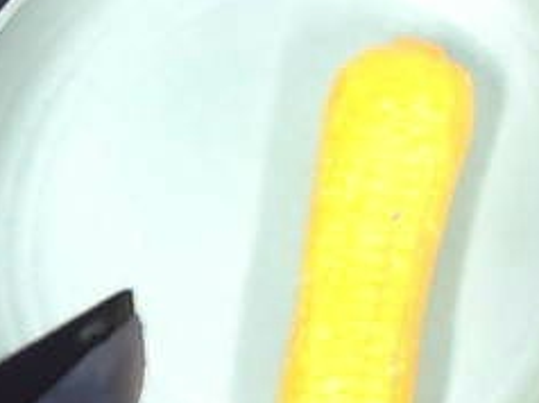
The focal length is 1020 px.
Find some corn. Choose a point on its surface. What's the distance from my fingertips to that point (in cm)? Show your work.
Where the fingertips would meet: pixel (400, 316), depth ≈ 13.4 cm
Corn: pixel (399, 105), depth ≈ 25.9 cm
Forward = object depth − fingertip depth = 25.9 − 13.4 = 12.5 cm
Right of the fingertips ≈ 0.0 cm
Down from the fingertips ≈ -3.0 cm
Distance = √(forward² + right² + down²) = √(12.5² + 0.0² + (-3.0)²) = 12.9 cm
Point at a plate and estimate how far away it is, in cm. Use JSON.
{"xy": [123, 143], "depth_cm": 29.5}
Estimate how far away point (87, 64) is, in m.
0.295
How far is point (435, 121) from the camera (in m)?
0.259
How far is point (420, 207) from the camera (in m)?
0.255
